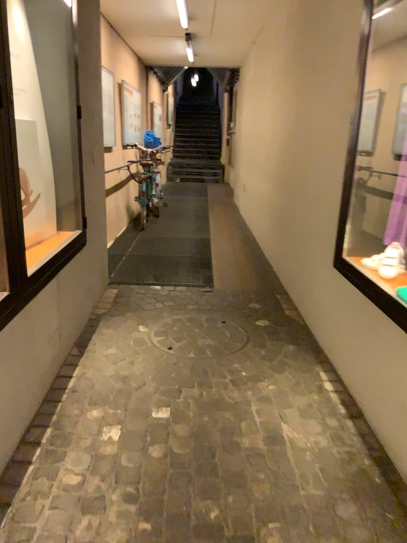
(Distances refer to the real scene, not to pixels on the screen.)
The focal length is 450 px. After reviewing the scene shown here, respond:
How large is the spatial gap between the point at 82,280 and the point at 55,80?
1.20 m

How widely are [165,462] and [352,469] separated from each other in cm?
75

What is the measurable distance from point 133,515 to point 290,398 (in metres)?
1.03

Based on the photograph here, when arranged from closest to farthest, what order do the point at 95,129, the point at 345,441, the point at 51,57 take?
the point at 345,441 < the point at 51,57 < the point at 95,129

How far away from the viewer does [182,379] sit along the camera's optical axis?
2.43 metres

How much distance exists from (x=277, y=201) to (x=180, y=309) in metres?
1.69

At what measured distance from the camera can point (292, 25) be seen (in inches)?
158

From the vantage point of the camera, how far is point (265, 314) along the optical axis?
11.1ft

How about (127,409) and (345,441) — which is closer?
(345,441)

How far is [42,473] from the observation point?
1.72m

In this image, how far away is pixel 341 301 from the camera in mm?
2531

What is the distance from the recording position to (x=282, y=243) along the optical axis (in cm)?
423

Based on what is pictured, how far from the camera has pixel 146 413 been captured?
2.12 meters

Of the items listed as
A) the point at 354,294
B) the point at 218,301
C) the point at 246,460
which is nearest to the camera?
the point at 246,460

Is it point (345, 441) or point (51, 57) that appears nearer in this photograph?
point (345, 441)

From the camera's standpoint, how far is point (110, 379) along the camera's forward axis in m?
2.39

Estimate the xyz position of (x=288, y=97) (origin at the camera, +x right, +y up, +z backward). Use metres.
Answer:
(0.77, 1.51, -4.07)

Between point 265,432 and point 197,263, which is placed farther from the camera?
point 197,263

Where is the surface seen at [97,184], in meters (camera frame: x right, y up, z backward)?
(-0.70, 0.54, -3.03)

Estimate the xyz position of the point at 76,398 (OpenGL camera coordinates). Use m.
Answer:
(-0.62, -0.65, -2.20)

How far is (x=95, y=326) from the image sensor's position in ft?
10.00

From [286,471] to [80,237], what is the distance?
5.56 ft

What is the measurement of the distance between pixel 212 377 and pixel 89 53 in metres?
1.97
